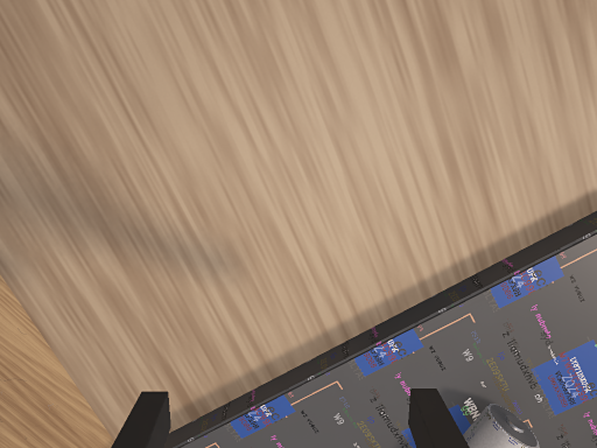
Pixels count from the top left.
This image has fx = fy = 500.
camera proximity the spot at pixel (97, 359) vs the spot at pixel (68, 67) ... the spot at pixel (68, 67)
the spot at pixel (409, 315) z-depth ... 18.5 cm
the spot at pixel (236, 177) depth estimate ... 17.1 cm
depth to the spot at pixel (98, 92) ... 16.1 cm
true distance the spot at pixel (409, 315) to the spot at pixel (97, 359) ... 12.2 cm
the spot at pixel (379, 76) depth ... 16.1 cm
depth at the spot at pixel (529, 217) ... 17.8 cm
